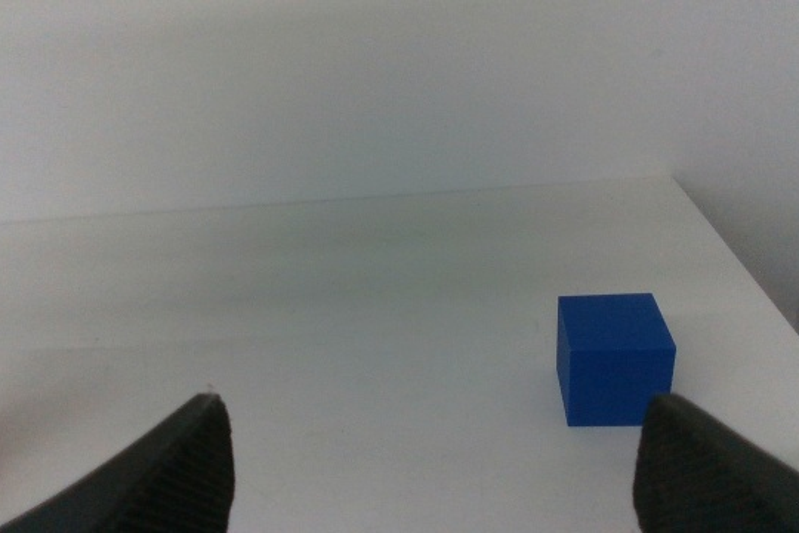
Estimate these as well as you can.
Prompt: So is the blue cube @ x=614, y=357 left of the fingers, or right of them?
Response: right

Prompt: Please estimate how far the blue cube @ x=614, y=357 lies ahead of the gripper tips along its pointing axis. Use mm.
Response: 192 millimetres

